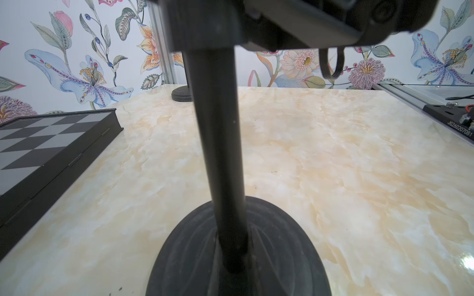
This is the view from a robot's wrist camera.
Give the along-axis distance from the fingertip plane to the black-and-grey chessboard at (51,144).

11.7 cm along the approach axis.

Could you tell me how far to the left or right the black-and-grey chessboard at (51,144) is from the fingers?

Probably 22.1 cm left.

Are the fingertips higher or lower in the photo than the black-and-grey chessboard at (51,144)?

The fingertips are lower in the photo.

